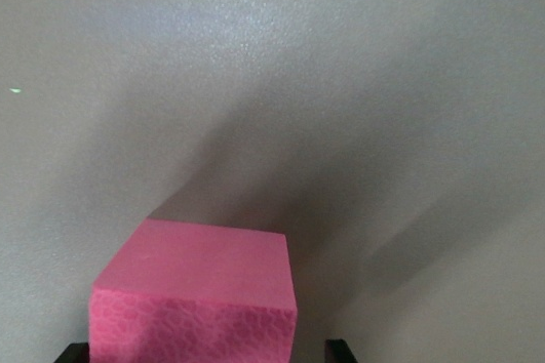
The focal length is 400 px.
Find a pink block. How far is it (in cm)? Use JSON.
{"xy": [193, 308], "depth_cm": 11.2}
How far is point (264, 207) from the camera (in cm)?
16.3
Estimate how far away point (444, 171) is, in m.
0.155
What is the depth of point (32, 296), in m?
0.180
